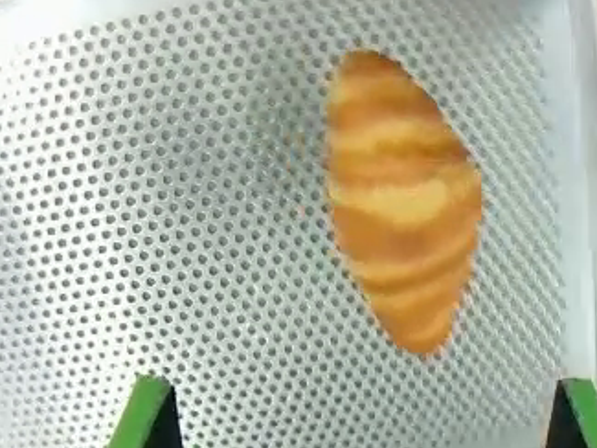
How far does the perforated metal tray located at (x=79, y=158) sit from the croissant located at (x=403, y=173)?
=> About 0.155 m apart.
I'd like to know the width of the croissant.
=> Around 0.065 m across.
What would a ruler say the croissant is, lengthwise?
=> 0.130 m, roughly.
